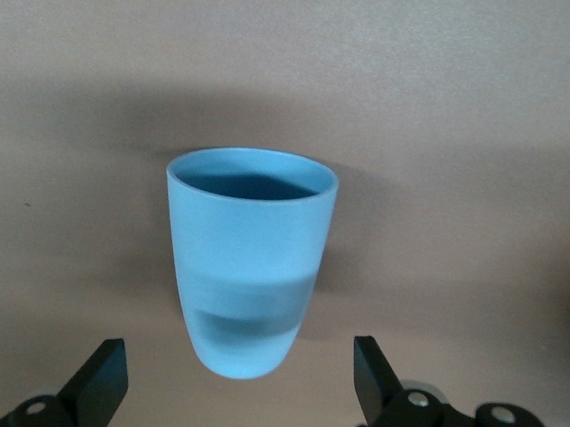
What's the sideways correction so the jaws line up with the small light-blue tapered plastic cup at column 251, row 208? Answer in a sentence. The left-right offset of the small light-blue tapered plastic cup at column 251, row 208 with respect to the end effector is 0.5 cm right.
Relative to the claw's center line in the wrist camera, how far up or down is the small light-blue tapered plastic cup at column 251, row 208? Answer in a sentence. Looking through the wrist camera, the vertical separation between the gripper's forward line and the small light-blue tapered plastic cup at column 251, row 208 is 5.8 cm up.
